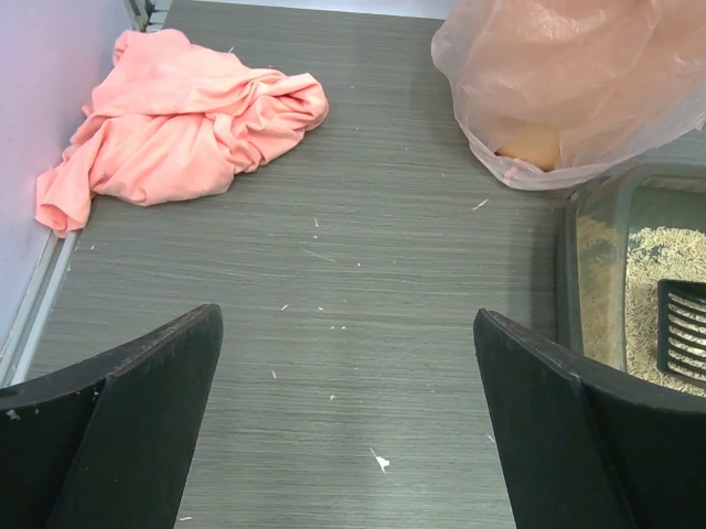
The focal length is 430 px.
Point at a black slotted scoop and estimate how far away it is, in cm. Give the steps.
Position in the image: (682, 298)
Edges: (681, 281), (681, 378)
Size in the image = 378 - 281 = 97 px
Real size ≈ 9.1 cm
Depth = focal length * real size / size in the image = 430 * 9.1 / 97 = 40.3 cm
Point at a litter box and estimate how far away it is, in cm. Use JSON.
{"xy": [609, 212], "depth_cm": 36.7}
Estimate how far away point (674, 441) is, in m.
0.058
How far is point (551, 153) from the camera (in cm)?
46.1
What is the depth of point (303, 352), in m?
0.403
